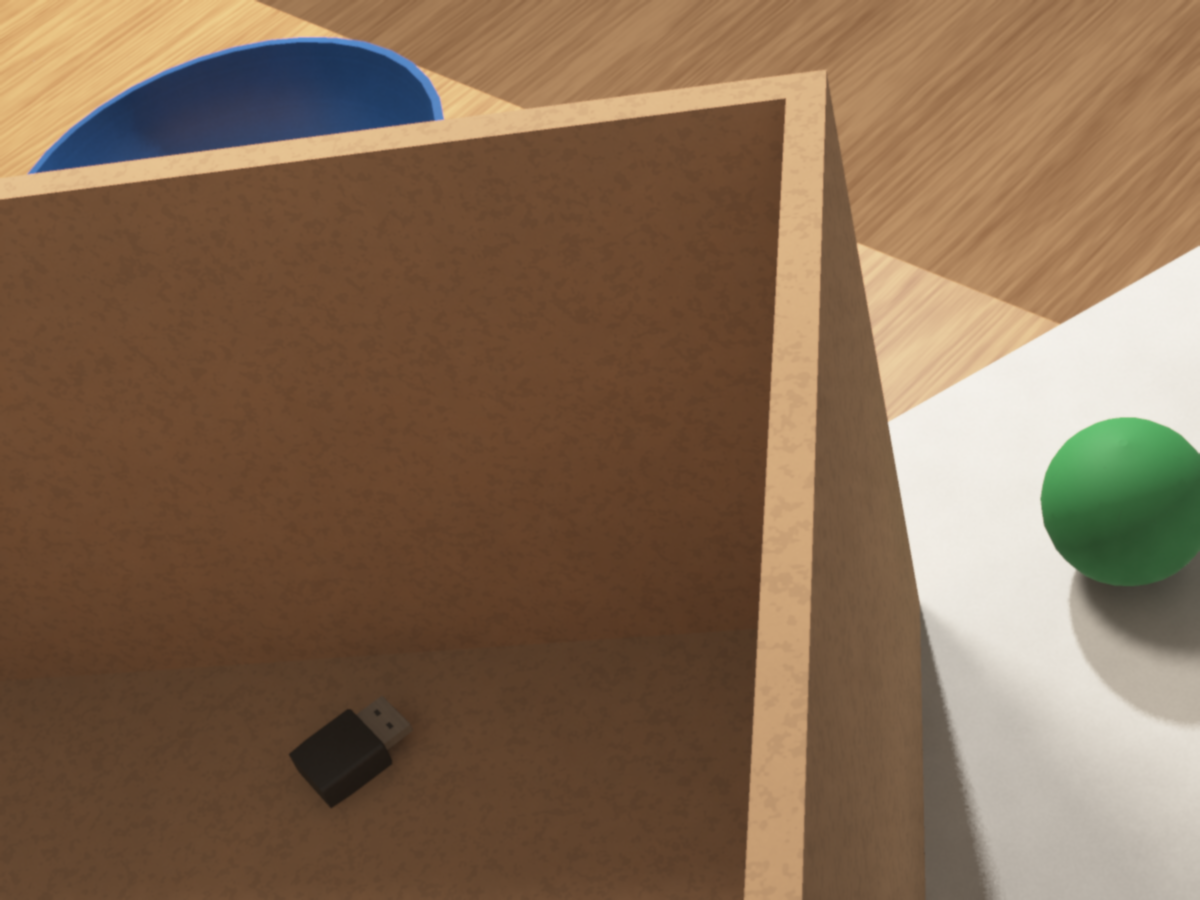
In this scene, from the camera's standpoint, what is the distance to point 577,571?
521 mm

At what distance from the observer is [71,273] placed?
46.3 centimetres

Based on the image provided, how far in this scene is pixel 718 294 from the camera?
0.449 meters

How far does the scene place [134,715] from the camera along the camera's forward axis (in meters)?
0.560

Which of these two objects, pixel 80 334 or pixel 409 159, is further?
pixel 80 334

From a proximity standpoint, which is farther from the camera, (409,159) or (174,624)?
(174,624)

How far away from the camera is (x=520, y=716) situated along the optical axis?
528mm

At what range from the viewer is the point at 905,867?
0.426 m

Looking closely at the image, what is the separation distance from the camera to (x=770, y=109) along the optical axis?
411 millimetres

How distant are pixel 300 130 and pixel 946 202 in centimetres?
95.4

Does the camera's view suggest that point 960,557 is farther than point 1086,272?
No

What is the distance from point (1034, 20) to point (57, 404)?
1.376m

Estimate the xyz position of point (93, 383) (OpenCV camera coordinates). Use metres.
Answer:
(-0.123, -0.016, 0.488)

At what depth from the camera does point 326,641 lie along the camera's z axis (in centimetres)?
55.3

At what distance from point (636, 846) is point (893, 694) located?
90 mm

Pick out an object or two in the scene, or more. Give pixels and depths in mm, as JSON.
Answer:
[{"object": "plug", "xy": [350, 750], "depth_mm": 521}]

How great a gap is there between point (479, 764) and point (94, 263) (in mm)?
162

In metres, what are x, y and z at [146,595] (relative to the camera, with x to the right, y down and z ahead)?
(-0.123, 0.039, 0.546)
